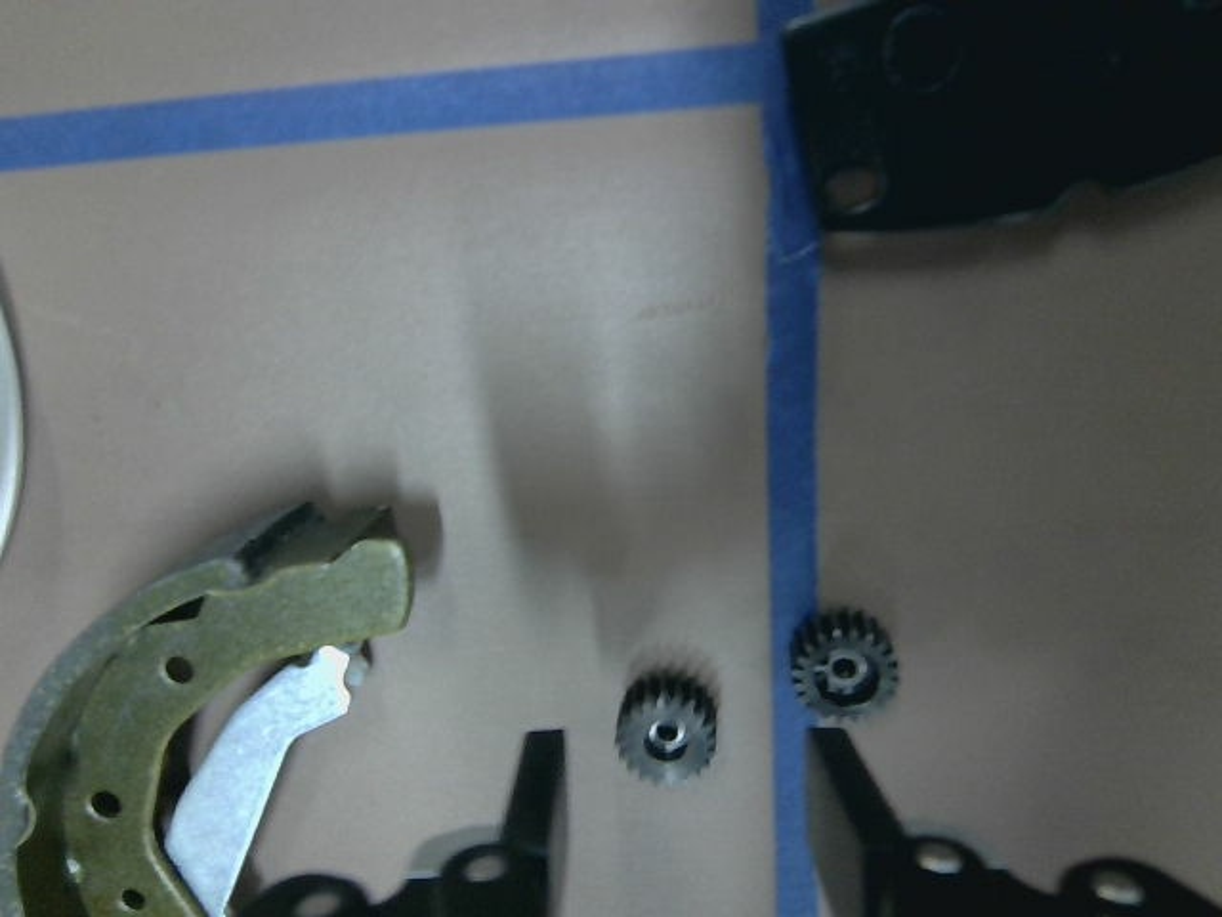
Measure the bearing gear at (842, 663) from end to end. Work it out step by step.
True span ≈ 2.2 cm
Endpoints: (826, 614), (860, 718)
Span in pixels = √((860 - 826)² + (718 - 614)²) = 109 px
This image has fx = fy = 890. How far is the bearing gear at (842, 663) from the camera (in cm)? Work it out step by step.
Distance = focal length × true span / span in pixels = 890 × 2.2 / 109 = 18.0 cm
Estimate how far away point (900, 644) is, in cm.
18.8
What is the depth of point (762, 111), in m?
0.16
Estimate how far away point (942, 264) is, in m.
0.17
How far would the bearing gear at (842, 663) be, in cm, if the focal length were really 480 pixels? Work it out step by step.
Distance = focal length × true span / span in pixels = 480 × 2.2 / 109 = 9.7 cm
